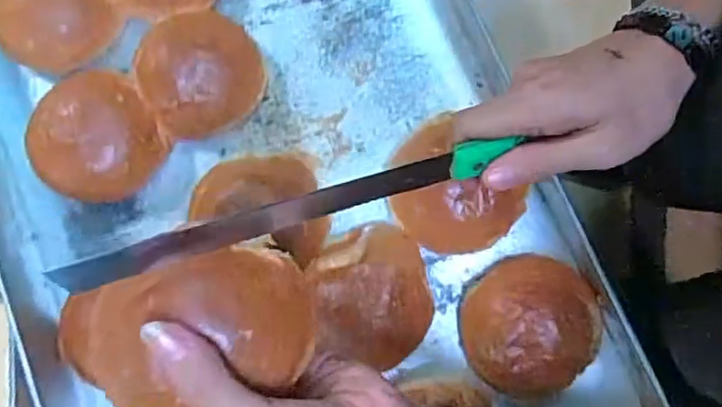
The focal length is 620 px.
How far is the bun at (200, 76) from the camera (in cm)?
52.2
